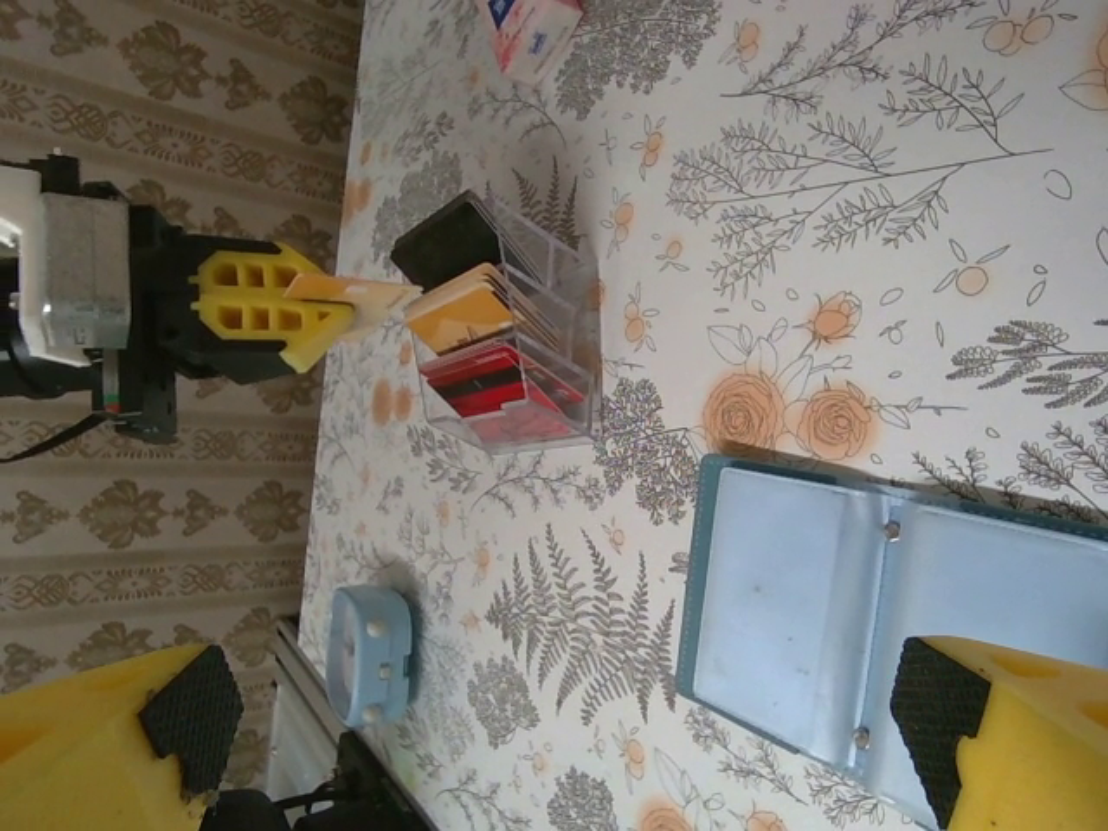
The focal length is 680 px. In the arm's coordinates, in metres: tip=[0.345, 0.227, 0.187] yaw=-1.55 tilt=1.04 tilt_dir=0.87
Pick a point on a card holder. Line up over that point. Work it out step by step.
Card holder: at (814, 606)
Where the gripper would land: (1009, 589)
Gap right in the picture ≈ -0.063 m
Gap up in the picture ≈ -0.009 m
Picture right, in the arm's axes = (cos(yaw), sin(yaw)) = (cos(-1.55), sin(-1.55)) = (0.021, -1.000)
Picture up, in the arm's axes = (-sin(yaw), cos(yaw)) = (1.000, 0.021)
Move = gap right * picture right + gap up * picture up = -0.063 * (0.021, -1.000) + (-0.009) * (1.000, 0.021) = (-0.010, 0.063) m
New position = tip + move = (0.345, 0.227) + (-0.010, 0.063) = (0.335, 0.290) m
Length of the move = sqrt((-0.010)^2 + 0.063^2) = 0.064 m
Lined up before moving (within 0.02 m)? 0.064 >= 0.02, so no
